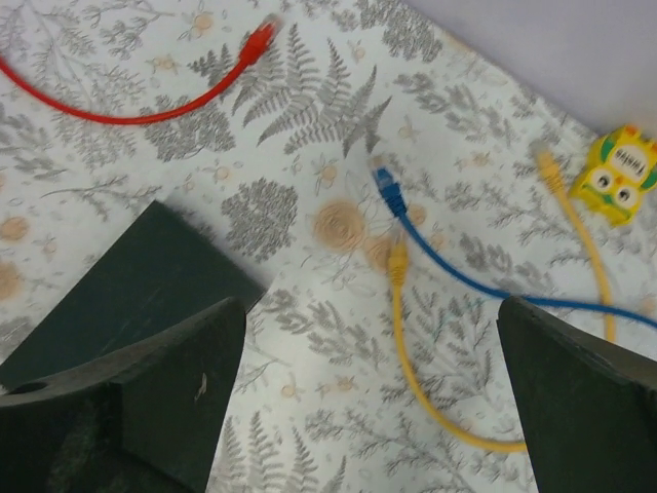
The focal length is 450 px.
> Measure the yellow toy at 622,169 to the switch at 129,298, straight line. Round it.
15 inches
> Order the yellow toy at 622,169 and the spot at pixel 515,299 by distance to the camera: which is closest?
the spot at pixel 515,299
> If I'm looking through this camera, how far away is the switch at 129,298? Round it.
12 inches
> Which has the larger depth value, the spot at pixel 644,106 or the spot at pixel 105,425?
the spot at pixel 644,106
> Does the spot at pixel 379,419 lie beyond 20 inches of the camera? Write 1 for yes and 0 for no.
0
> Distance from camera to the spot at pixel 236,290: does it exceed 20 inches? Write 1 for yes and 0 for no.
0
